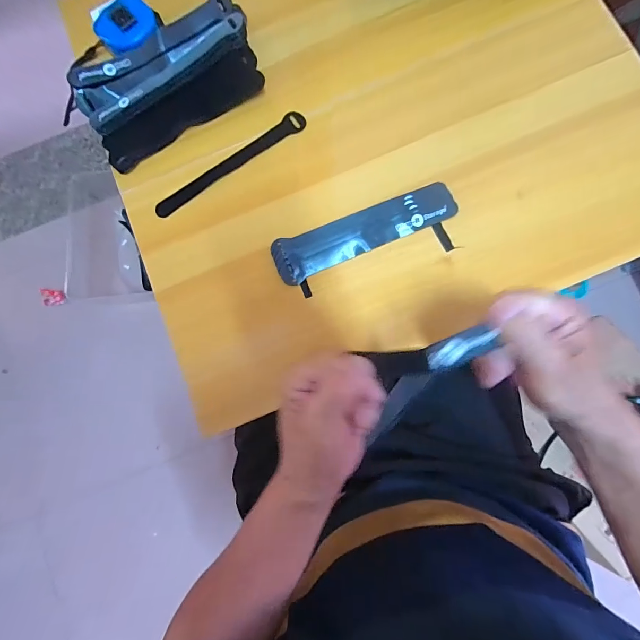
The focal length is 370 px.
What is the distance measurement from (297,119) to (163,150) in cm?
16.4

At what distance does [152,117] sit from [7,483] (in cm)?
107.3

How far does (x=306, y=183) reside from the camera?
0.416 meters

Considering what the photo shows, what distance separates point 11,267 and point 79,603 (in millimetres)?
898

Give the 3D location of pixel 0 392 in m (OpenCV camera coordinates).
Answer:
(-0.839, 0.190, 0.963)

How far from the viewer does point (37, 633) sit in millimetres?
932

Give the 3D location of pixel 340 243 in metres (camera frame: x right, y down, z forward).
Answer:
(0.023, -0.083, 0.397)

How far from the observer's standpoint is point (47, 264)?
1.009m

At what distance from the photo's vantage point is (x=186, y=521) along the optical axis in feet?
3.381

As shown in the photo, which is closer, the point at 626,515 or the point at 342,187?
the point at 626,515

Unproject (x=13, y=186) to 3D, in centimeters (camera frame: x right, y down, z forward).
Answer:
(-85.1, -37.0, 101.8)

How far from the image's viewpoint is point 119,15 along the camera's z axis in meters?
0.420

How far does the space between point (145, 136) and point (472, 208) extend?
0.376 m

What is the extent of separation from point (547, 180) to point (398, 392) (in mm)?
285

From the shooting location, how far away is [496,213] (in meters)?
0.389

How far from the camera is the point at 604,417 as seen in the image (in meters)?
0.255

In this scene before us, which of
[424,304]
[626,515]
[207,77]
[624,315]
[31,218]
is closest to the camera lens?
[626,515]

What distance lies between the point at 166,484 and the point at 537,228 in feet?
3.527

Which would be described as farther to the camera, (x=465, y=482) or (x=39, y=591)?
(x=39, y=591)

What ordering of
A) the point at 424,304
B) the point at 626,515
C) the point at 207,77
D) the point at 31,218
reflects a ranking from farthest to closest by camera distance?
the point at 31,218 → the point at 207,77 → the point at 424,304 → the point at 626,515

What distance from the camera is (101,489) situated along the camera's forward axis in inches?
39.82

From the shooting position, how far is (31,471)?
3.198 feet

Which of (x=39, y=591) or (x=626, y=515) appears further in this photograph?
(x=39, y=591)
